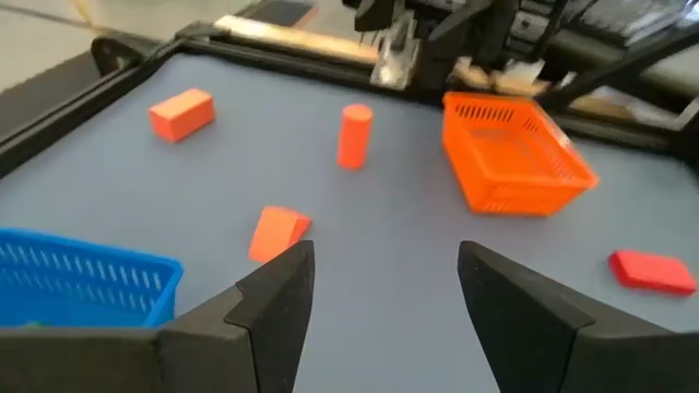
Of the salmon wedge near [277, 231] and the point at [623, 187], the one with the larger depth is the point at [623, 187].
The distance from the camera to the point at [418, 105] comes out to 497 millimeters.
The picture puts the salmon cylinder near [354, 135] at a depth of 349 millimeters.
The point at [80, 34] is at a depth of 2447 millimeters.
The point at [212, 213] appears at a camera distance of 310 millimeters.
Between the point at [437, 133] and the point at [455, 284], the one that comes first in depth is the point at [455, 284].
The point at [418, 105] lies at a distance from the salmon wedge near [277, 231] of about 308 millimeters.
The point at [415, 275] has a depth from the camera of 290 millimeters.
